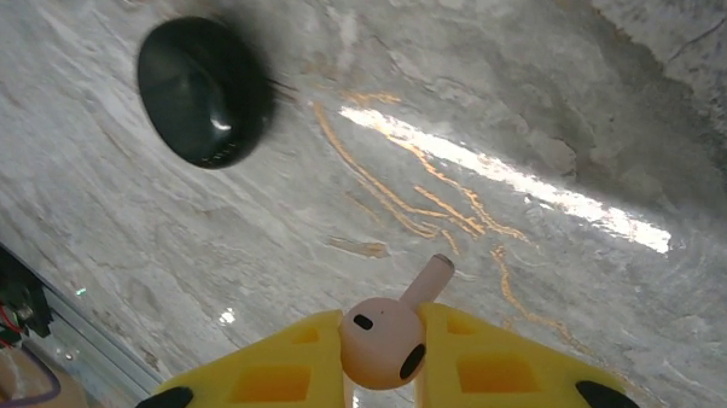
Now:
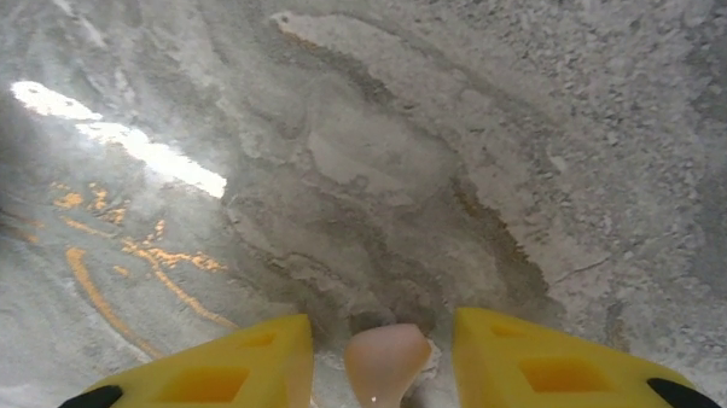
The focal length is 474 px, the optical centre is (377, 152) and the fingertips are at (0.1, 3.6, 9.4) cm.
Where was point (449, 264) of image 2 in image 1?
[559, 62]
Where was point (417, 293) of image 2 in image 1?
[538, 96]
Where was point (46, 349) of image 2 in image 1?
[313, 180]
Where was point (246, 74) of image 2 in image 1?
out of view
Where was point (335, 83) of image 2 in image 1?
out of view
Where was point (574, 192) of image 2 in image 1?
out of view
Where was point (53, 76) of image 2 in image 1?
out of view
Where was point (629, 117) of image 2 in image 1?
out of view
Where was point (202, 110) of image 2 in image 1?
out of view
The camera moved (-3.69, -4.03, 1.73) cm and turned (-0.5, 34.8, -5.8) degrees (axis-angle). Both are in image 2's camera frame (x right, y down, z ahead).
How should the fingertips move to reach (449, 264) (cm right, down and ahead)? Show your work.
In image 1: (559, 62)
Lens distortion: small
Corrected for the turn = (559, 62) rotated by (0.5, -34.8, 5.8) degrees = (269, 65)
Disparity in y = 65 − 264 = -199 px
Pixels from centre = 65 − 152 = -87 px
Depth = (focal length × move down − pixels from centre × move ahead) / disparity = (474 × (-4.03) − (-87) × 1.73) / (-199) = (-1910.22 − (-150.51)) / (-199) = -1759.71 / (-199) = 8.8 cm
Right of the camera = (x − centre x) × depth / focal length = (449 − 377) × 8.8 / 474 = 1.3 cm
Down from the camera = (y − centre y) × depth / focal length = (264 − 152) × 8.8 / 474 = 2.1 cm
From the fingertips = (right, down, depth) − fingertips = (1.3, 2.1, 8.8) − (0.1, 3.6, 9.4) = (1.2, -1.5, -0.6) cm
Between the fingers? maybe
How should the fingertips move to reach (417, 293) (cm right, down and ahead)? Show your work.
In image 1: (538, 96)
Lens distortion: small
Corrected for the turn = (538, 96) rotated by (0.5, -34.8, 5.8) degrees = (246, 94)
Disparity in y = 94 − 293 = -199 px
Pixels from centre = 94 − 152 = -58 px
Depth = (focal length × move down − pixels from centre × move ahead) / disparity = (474 × (-4.03) − (-58) × 1.73) / (-199) = (-1910.22 − (-100.34)) / (-199) = -1809.88 / (-199) = 9.1 cm
Right of the camera = (x − centre x) × depth / focal length = (417 − 377) × 9.1 / 474 = 0.8 cm
Down from the camera = (y − centre y) × depth / focal length = (293 − 152) × 9.1 / 474 = 2.7 cm
From the fingertips = (right, down, depth) − fingertips = (0.8, 2.7, 9.1) − (0.1, 3.6, 9.4) = (0.7, -0.9, -0.3) cm
Between the fingers? yes
